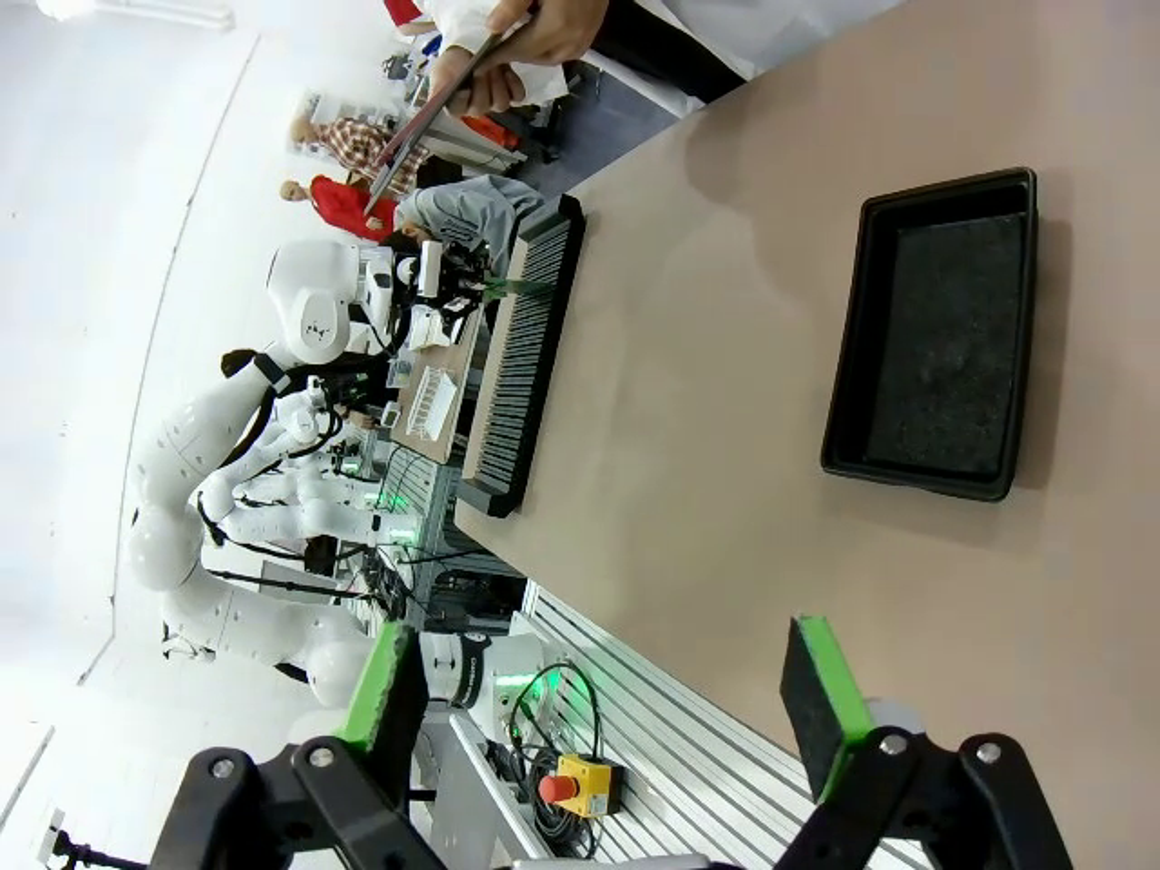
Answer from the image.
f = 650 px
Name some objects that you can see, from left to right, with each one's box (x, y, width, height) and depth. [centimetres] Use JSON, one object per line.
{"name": "white rack", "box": [406, 368, 51, 72], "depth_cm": 216.9}
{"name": "black plastic tray", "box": [821, 169, 216, 331], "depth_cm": 35.2}

